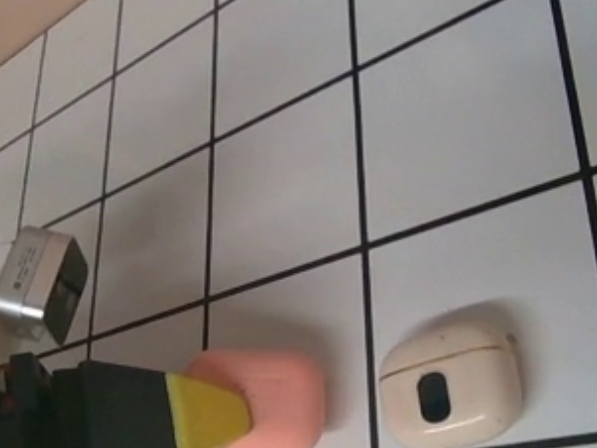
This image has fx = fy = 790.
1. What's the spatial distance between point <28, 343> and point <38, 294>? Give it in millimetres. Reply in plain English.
The actual distance between point <28, 343> and point <38, 294> is close to 24 mm.
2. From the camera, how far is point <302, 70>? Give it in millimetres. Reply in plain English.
The camera sees point <302, 70> at a depth of 438 mm.
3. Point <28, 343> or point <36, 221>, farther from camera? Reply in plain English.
Of point <28, 343> and point <36, 221>, the one with the larger depth is point <36, 221>.
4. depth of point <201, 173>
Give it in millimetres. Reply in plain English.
Measured from the camera, point <201, 173> is 461 mm away.
